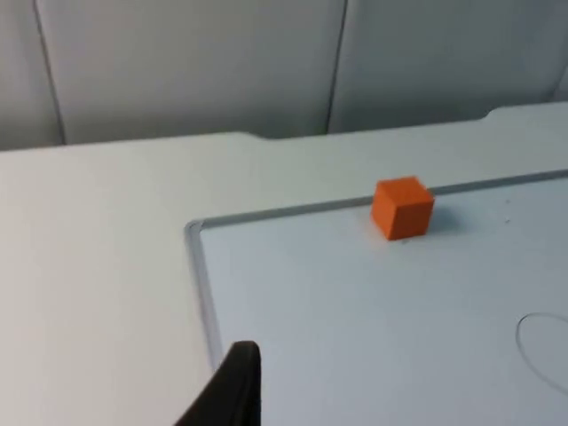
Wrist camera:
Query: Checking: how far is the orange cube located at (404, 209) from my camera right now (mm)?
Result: 596 millimeters
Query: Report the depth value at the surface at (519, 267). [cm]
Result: 60.6 centimeters
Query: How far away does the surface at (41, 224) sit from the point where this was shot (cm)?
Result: 63.1 centimeters
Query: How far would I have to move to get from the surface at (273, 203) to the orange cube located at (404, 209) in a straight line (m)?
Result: 0.167 meters
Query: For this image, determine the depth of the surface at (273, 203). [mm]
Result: 679 millimeters
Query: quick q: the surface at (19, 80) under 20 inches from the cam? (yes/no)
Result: no
